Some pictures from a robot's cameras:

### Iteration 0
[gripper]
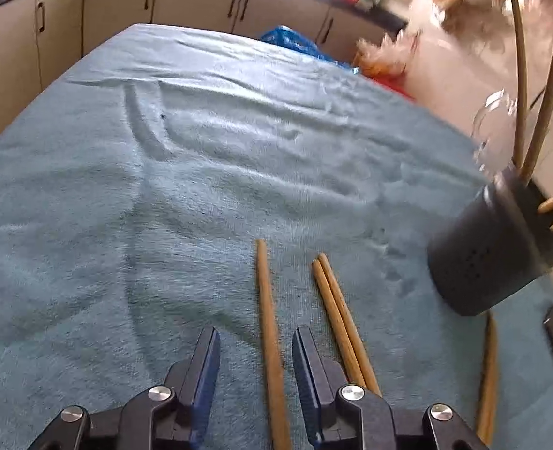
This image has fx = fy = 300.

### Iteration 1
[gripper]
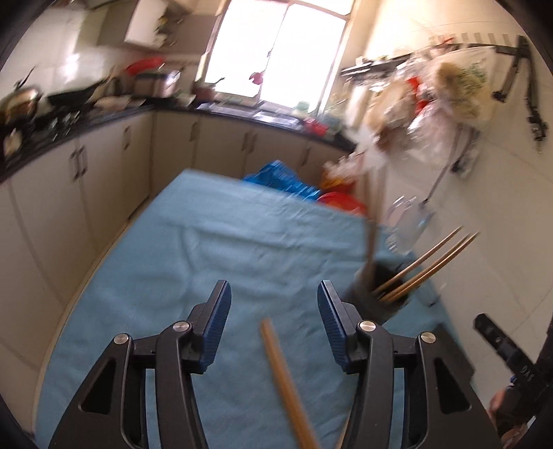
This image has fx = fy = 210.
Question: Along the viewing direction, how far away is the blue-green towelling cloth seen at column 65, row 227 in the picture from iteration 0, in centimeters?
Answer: From the lens, the blue-green towelling cloth seen at column 65, row 227 in the picture from iteration 0 is about 13.0 centimetres away.

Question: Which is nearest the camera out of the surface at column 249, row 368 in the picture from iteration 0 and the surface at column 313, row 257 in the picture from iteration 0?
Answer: Between the surface at column 249, row 368 in the picture from iteration 0 and the surface at column 313, row 257 in the picture from iteration 0, the one closer to the camera is the surface at column 249, row 368 in the picture from iteration 0.

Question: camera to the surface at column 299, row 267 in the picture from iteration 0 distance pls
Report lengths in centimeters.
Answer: Measured from the camera, the surface at column 299, row 267 in the picture from iteration 0 is 16.5 centimetres away.

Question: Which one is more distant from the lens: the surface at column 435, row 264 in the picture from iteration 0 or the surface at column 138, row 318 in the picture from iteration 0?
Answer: Of the surface at column 435, row 264 in the picture from iteration 0 and the surface at column 138, row 318 in the picture from iteration 0, the one sitting further away is the surface at column 435, row 264 in the picture from iteration 0.

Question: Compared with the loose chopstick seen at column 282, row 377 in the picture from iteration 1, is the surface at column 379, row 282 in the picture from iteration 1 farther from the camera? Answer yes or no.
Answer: Yes.

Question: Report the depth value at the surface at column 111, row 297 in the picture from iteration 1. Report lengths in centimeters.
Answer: The z-distance from the camera to the surface at column 111, row 297 in the picture from iteration 1 is 20.2 centimetres.

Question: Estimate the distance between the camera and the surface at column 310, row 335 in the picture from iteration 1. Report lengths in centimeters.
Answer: Relative to the camera, the surface at column 310, row 335 in the picture from iteration 1 sits at a depth of 25.9 centimetres.

